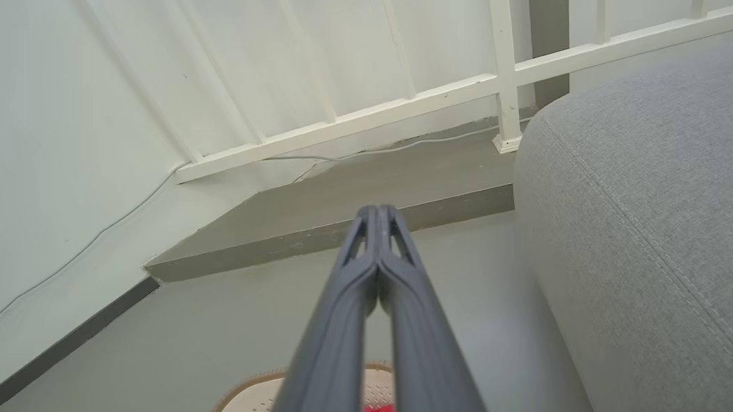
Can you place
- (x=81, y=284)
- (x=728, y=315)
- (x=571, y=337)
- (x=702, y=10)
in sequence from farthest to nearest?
(x=81, y=284) → (x=702, y=10) → (x=571, y=337) → (x=728, y=315)

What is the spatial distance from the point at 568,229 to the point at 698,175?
4.26 inches

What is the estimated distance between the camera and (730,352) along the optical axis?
0.166m

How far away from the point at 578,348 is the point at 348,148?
80.1 cm

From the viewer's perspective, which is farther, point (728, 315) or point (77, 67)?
point (77, 67)

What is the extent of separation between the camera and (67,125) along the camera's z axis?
2.333 ft

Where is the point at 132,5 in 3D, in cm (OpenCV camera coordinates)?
(-52.9, -45.1, 71.7)

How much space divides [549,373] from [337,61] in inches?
33.67

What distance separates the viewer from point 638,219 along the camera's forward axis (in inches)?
9.66

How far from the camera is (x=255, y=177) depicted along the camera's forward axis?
40.45 inches

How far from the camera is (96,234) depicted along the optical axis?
811 millimetres

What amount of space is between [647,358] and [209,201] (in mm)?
983

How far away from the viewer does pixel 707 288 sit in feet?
0.616

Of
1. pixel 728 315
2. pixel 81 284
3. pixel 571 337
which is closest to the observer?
pixel 728 315

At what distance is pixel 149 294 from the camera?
0.926m

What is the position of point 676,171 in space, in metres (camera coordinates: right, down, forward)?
(0.231, -0.026, 0.243)

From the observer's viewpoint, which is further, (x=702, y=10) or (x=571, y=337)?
(x=702, y=10)

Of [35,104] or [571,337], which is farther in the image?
[35,104]

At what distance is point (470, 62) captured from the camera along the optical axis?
911 millimetres

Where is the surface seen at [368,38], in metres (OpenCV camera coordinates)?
(0.006, -0.454, 0.889)

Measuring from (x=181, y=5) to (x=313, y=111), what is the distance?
448 mm

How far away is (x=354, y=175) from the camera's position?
36.59 inches

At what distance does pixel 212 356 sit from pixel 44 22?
0.762 meters
